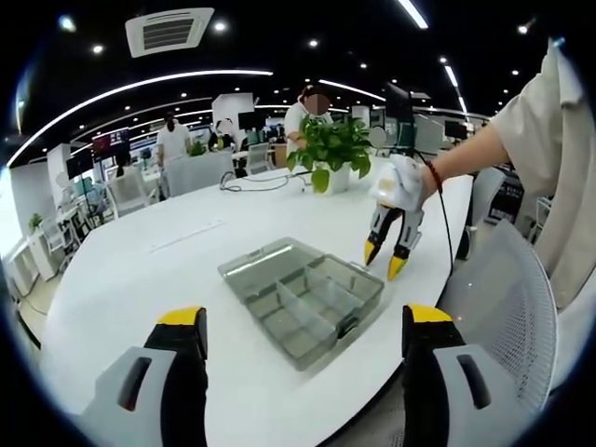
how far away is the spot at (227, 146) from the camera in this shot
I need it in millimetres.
3774
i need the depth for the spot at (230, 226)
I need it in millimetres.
549
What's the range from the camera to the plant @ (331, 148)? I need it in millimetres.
667
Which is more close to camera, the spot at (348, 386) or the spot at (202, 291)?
spot at (348, 386)
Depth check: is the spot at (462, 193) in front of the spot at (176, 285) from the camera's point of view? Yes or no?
No.
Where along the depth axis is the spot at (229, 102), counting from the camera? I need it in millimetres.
4632
